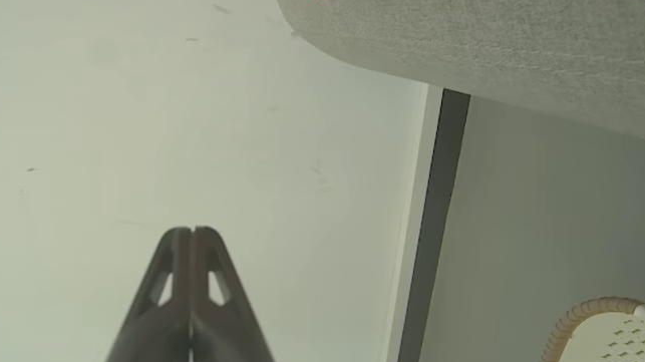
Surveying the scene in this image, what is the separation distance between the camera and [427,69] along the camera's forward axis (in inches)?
12.14

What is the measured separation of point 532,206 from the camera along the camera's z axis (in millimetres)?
676

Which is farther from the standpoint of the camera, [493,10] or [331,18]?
[331,18]

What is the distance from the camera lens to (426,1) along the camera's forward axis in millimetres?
247

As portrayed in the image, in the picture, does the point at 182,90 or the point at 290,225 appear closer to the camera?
the point at 182,90

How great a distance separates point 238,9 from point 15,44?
0.263 meters

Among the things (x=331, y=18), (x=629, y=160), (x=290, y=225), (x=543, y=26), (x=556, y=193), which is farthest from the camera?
(x=290, y=225)

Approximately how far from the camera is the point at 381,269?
0.820 meters

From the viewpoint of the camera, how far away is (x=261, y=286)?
75.0cm

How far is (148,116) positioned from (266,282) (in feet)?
1.020

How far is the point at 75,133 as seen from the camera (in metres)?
0.575

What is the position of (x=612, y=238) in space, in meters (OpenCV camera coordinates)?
(0.300, 0.062, 0.589)

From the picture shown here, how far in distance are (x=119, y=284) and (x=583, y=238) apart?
1.917ft

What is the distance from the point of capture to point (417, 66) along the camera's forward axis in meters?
0.317

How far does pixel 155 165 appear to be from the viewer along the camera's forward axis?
0.627 meters

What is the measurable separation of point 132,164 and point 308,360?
0.459m

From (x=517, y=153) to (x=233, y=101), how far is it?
0.361m

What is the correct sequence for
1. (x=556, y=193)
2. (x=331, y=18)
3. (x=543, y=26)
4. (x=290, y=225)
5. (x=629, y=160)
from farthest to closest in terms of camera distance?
(x=290, y=225), (x=556, y=193), (x=629, y=160), (x=331, y=18), (x=543, y=26)

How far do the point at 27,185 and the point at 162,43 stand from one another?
0.248 meters

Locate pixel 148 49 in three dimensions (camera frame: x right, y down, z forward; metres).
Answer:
(-0.207, -0.159, 0.576)

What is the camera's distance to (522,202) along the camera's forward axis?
0.688 m

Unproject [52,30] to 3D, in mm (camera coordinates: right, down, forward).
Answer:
(-306, -176, 529)

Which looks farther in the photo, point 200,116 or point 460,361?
point 460,361
